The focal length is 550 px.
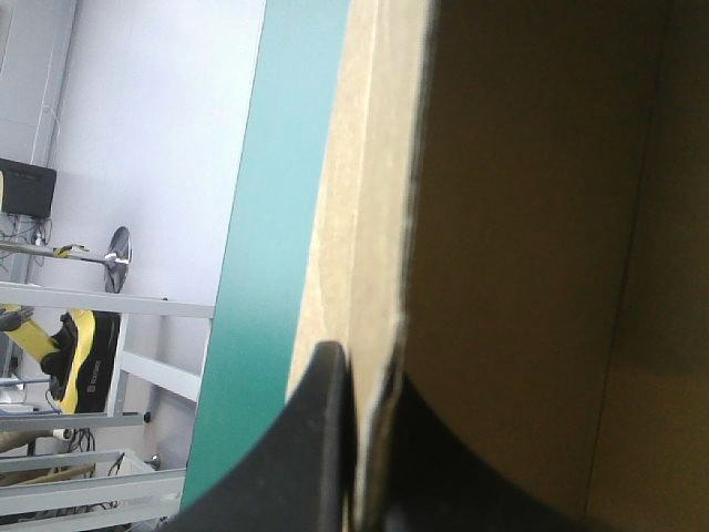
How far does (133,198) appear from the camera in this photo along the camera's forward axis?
9.082ft

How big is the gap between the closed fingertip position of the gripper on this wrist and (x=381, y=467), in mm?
48

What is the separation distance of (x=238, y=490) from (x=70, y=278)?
3524mm

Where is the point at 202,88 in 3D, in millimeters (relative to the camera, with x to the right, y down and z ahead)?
(-647, -661, 2412)

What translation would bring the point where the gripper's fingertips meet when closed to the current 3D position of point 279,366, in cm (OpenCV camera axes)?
(-5.7, 7.0, 31.6)

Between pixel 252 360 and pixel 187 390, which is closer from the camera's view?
pixel 252 360

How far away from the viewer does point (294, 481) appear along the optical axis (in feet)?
0.225

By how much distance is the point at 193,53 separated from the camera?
252.5 centimetres

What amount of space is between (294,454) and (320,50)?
1.398 feet

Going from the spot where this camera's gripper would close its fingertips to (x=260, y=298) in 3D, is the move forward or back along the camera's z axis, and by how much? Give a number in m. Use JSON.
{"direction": "forward", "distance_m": 0.350}

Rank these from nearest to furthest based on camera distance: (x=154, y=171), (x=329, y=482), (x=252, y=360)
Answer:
(x=329, y=482)
(x=252, y=360)
(x=154, y=171)

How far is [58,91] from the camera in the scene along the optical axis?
3967mm

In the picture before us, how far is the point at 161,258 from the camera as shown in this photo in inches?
95.77

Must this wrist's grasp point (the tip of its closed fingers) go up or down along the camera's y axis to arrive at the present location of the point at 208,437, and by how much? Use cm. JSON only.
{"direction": "down", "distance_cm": 14.9}

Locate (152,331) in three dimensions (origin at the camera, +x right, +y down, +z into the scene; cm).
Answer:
(-83.2, 39.3, 232.0)

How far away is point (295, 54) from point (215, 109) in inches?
75.06

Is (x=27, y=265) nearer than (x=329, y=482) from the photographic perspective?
No

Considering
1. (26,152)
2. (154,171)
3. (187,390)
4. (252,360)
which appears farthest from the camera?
(26,152)

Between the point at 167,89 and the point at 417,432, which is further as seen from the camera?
the point at 167,89

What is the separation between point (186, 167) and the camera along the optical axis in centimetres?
239.5

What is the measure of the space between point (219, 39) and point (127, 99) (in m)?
0.962

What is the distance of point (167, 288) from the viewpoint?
2.340m

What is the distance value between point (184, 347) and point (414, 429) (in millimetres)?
2159

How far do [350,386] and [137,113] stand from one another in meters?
3.109

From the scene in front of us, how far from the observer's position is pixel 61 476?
7.198 ft

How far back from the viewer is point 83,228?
3.255m

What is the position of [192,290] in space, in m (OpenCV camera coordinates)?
(-0.627, 0.208, 2.183)
